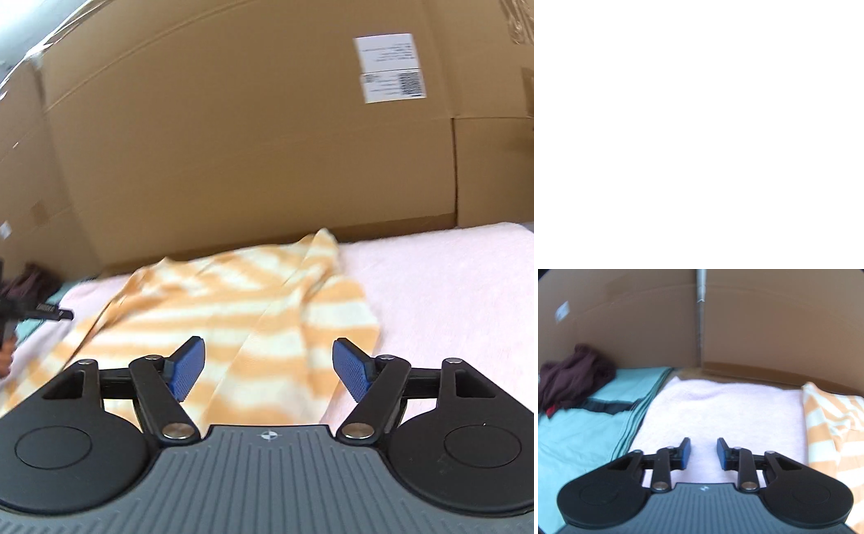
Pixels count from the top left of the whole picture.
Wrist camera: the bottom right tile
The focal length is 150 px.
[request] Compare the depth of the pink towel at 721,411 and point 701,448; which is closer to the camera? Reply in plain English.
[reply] Of the pink towel at 721,411 and point 701,448, the one in front from the camera's view is point 701,448.
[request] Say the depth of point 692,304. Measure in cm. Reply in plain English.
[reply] From where the picture was taken, point 692,304 is about 18.3 cm away.
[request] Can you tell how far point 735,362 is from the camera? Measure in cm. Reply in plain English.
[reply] From where the picture was taken, point 735,362 is about 23.1 cm away.
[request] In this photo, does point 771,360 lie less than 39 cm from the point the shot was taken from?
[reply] Yes.
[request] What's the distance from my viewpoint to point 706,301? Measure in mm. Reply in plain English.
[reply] Measured from the camera, point 706,301 is 169 mm away.
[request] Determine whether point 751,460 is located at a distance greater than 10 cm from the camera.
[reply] No.
